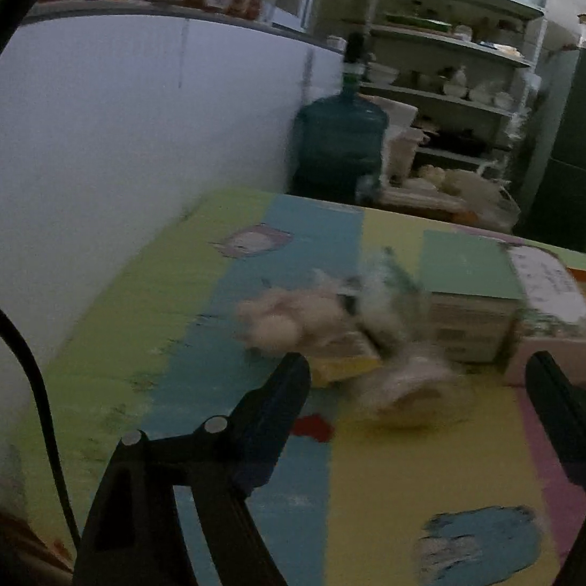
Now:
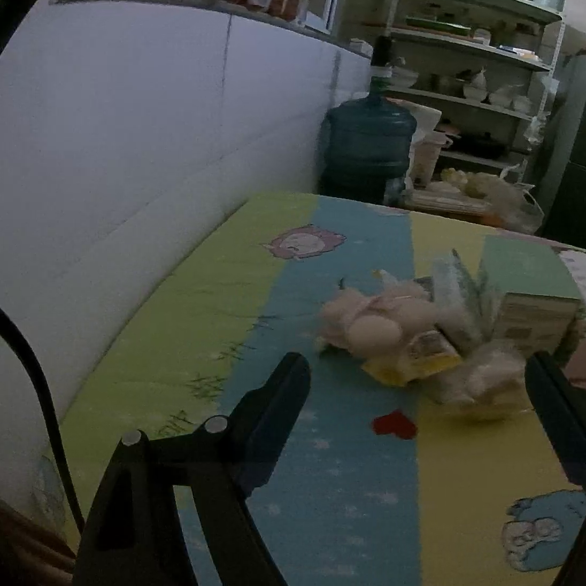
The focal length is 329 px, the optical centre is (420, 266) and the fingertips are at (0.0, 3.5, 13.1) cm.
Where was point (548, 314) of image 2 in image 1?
[484, 315]
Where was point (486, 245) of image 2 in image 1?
[425, 241]
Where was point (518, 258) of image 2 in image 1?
[458, 255]
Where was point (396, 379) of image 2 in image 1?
[317, 380]
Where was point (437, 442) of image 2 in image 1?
[354, 448]
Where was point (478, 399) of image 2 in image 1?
[394, 405]
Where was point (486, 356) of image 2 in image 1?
[407, 359]
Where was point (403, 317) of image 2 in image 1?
[306, 316]
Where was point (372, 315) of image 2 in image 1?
[275, 315]
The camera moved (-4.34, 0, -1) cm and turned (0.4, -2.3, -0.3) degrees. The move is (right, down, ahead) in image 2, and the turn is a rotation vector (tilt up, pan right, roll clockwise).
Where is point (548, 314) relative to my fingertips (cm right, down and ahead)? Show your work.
In image 1: (484, 315)
Lens distortion: too large to triangulate
Estimated depth ≈ 22.8 cm
Right of the camera ≈ 9.5 cm
Down from the camera ≈ 3.5 cm
Offset = (right, down, depth) - fingertips = (9.5, 3.5, 22.8) - (0.0, 3.5, 13.1) = (9.5, 0.0, 9.7) cm
Is that point where the fingertips would close? no
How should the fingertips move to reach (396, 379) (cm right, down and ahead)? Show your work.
In image 1: (317, 380)
Lens distortion: too large to triangulate
Estimated depth ≈ 20.7 cm
Right of the camera ≈ -1.5 cm
Down from the camera ≈ 7.4 cm
Offset = (right, down, depth) - fingertips = (-1.5, 7.4, 20.7) - (0.0, 3.5, 13.1) = (-1.5, 3.9, 7.6) cm
Is that point where the fingertips would close? no
